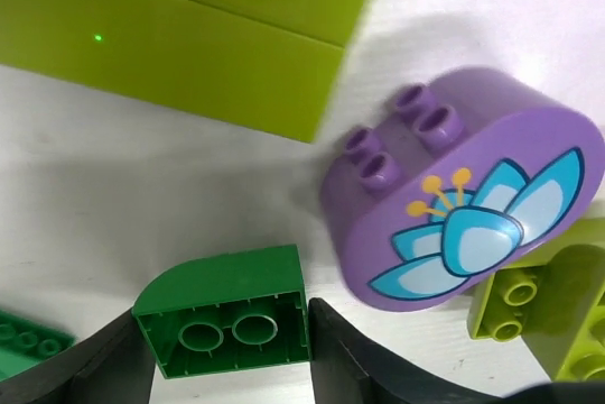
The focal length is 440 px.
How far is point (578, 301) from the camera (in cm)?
11.6
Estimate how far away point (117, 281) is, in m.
0.150
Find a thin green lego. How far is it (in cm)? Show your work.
Location: (227, 312)
Edge pixels: (212, 257), (228, 370)
Size in the image = sqrt((228 - 212)^2 + (370 - 257)^2) = 114 px
Actual size: about 3.6 cm
Depth = focal length * actual size / size in the image = 440 * 3.6 / 114 = 13.9 cm
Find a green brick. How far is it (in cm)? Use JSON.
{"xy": [11, 343], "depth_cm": 15.2}
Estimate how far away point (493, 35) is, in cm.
10.8
